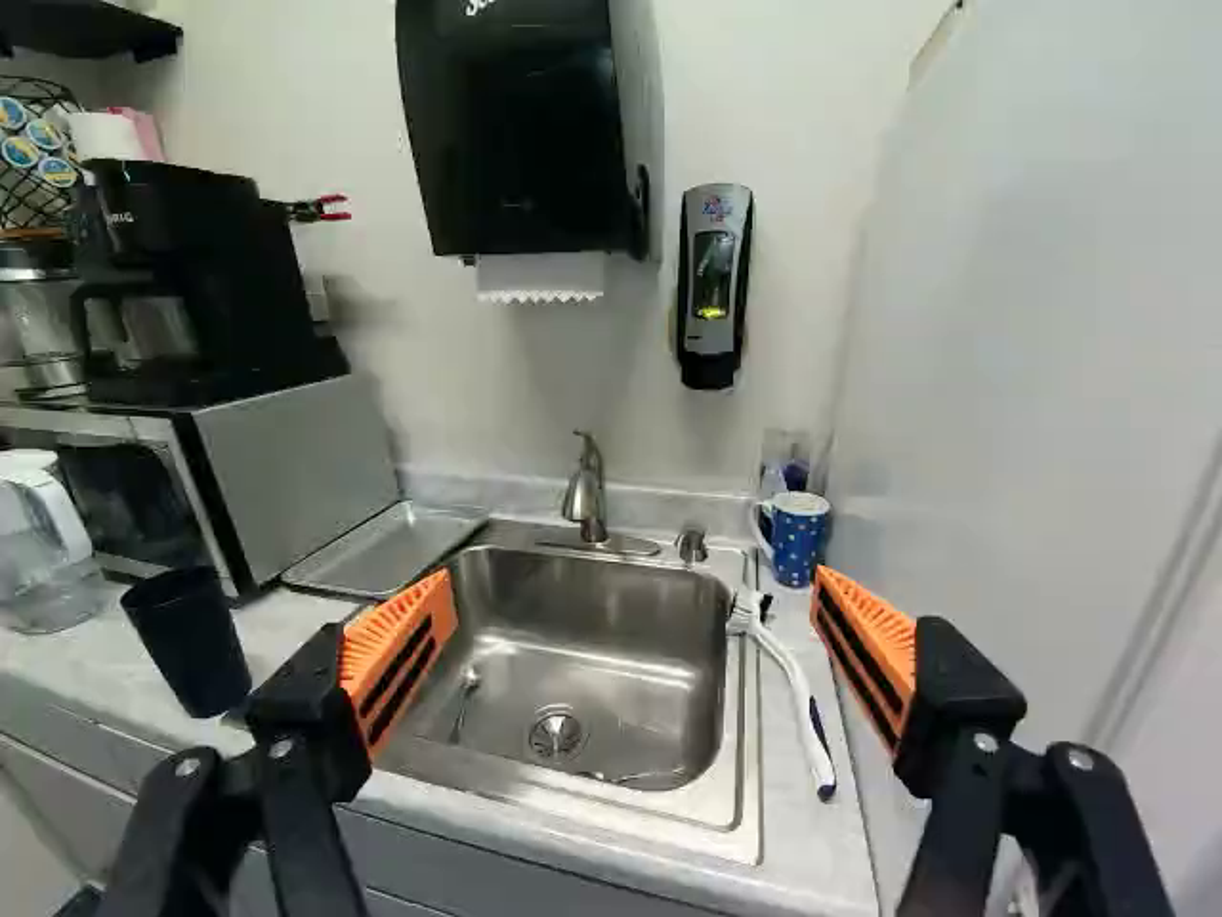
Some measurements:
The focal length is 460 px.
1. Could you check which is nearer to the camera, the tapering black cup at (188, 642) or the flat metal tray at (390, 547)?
the tapering black cup
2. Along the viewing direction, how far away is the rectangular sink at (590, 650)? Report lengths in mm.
899 mm
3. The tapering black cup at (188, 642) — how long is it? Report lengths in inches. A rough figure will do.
7 in
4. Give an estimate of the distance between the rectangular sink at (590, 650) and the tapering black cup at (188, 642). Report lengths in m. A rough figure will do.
0.59 m
